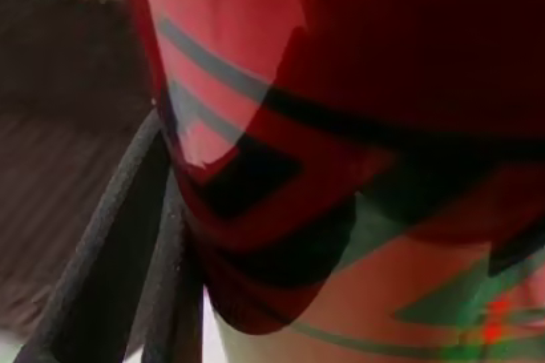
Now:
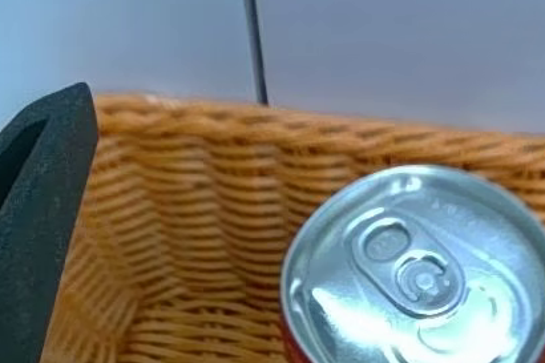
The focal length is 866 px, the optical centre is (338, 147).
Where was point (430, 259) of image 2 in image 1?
out of view
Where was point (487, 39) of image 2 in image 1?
out of view
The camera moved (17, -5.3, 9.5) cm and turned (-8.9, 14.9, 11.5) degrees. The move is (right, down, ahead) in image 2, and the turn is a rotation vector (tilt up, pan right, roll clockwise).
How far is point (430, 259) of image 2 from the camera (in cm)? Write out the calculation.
Same point in image 1: out of view, so can't triangulate
Depth by eye ~ 17.3 cm
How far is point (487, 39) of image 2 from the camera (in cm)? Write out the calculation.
Same point in image 1: out of view, so can't triangulate
Depth by eye ~ 25.6 cm
